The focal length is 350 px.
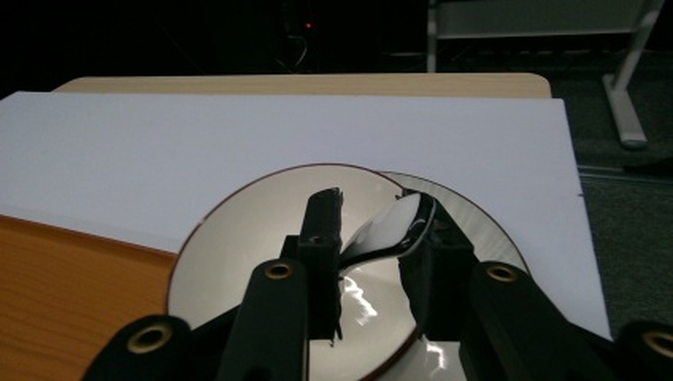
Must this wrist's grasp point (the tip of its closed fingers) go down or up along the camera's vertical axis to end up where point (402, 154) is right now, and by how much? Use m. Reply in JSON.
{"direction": "up", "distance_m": 0.039}

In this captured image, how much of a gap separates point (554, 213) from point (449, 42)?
1.779 meters

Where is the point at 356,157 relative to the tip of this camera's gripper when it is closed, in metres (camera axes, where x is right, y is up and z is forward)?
(0.009, 0.037, 0.185)

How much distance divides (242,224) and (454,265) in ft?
0.413

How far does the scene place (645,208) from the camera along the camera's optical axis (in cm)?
103.5

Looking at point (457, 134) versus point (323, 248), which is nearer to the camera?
point (323, 248)

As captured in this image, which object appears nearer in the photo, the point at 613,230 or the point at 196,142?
the point at 196,142

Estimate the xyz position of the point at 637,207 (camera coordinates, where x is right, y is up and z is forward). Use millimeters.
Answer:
(925, -48, 1046)

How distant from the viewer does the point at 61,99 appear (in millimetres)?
525

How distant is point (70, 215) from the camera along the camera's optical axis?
0.308 meters

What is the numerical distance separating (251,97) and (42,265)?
259 mm

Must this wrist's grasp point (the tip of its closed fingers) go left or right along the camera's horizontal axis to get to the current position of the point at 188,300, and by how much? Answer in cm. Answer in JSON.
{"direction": "left", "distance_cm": 7.1}

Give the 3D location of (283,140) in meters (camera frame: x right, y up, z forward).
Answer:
(-0.050, 0.050, 0.335)

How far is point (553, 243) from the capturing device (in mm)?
211

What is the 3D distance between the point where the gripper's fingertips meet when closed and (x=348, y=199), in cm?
6.9

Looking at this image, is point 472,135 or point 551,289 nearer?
point 551,289

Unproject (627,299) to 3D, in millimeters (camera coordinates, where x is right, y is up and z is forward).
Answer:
(736, -271, 859)

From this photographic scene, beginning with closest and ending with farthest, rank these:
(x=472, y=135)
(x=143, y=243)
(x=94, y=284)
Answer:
(x=94, y=284) < (x=143, y=243) < (x=472, y=135)

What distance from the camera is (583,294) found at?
0.612ft

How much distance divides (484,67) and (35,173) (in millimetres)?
1910

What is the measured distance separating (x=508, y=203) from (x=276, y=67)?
138.6 centimetres

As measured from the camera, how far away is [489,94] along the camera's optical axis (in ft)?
1.230

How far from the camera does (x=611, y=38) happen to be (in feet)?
5.482

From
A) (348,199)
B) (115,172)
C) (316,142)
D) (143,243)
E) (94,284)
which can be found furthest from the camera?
(115,172)

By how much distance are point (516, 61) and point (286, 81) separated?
173.7 centimetres

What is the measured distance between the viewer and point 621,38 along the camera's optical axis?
1659 mm

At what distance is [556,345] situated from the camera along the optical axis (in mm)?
51
